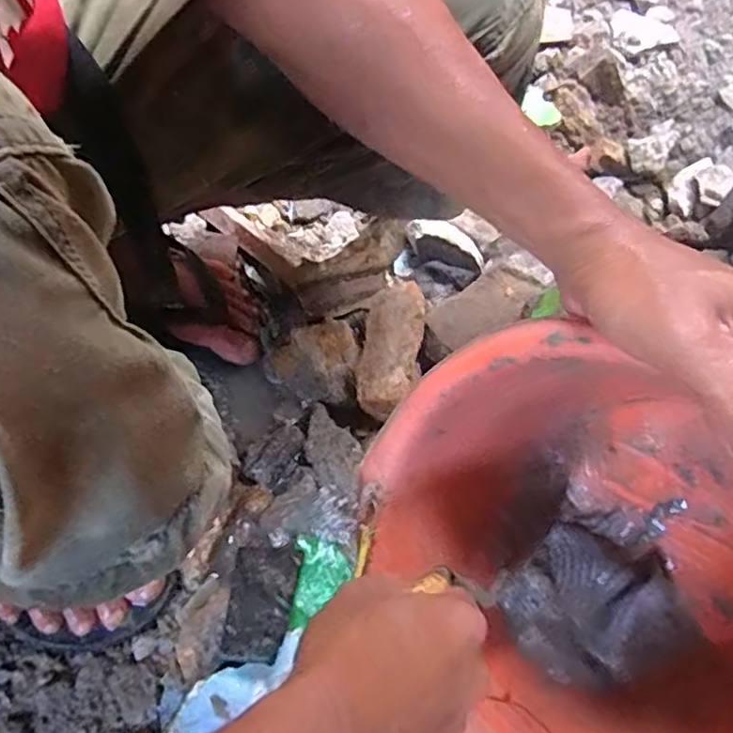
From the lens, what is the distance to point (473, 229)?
0.70 m

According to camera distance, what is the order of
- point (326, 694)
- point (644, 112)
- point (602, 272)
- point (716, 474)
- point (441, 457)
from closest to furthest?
point (326, 694) < point (602, 272) < point (441, 457) < point (716, 474) < point (644, 112)

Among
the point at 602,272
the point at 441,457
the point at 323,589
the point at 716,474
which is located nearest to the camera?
the point at 602,272

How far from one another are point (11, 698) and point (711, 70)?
39.60 inches

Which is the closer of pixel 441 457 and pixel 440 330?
pixel 441 457

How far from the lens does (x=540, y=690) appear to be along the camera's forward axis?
0.42 metres

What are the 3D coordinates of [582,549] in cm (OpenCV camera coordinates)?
(16.3, 13.7, 47.4)

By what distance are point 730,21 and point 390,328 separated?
746 millimetres

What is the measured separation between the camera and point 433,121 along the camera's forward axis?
29.5cm

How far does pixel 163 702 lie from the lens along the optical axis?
45.3cm

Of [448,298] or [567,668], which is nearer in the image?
[567,668]

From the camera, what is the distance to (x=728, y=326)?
27.0 centimetres

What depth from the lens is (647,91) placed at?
79.6 centimetres

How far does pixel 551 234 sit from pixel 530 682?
1.008 ft

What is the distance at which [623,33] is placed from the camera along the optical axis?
838mm

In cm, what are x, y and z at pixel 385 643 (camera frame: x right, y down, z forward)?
(0.8, 11.7, 26.9)

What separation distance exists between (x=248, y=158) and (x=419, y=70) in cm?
15.0

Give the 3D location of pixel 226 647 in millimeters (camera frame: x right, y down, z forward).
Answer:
(-96, 193, 439)

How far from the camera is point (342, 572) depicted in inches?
20.23

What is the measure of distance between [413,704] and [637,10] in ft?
3.19

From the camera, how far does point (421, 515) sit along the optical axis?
1.395ft

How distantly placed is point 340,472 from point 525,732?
0.789 feet

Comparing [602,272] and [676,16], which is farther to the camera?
[676,16]
